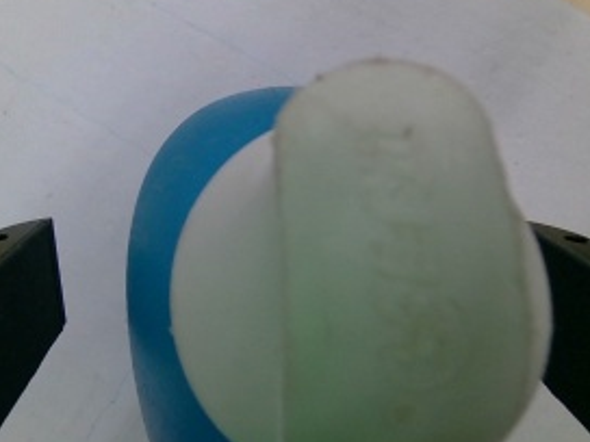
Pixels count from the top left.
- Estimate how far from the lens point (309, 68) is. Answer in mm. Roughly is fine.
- 251 millimeters
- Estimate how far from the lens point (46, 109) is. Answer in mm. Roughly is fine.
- 227 millimeters
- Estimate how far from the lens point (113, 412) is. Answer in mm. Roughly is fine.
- 205 millimeters
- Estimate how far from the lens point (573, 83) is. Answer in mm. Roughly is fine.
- 270 millimeters
